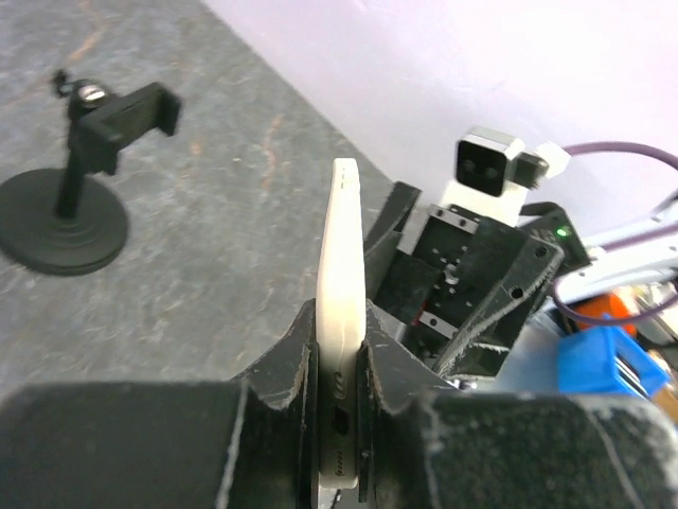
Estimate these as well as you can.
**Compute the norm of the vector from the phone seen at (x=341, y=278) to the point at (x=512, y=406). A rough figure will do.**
Around 8 cm.

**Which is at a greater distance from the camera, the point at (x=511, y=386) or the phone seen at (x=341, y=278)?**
The point at (x=511, y=386), it's more distant.

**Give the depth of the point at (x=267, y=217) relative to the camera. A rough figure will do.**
Roughly 55 cm from the viewpoint.

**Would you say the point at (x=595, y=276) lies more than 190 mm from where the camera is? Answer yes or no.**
yes

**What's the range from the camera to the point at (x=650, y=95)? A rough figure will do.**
Around 60 cm.

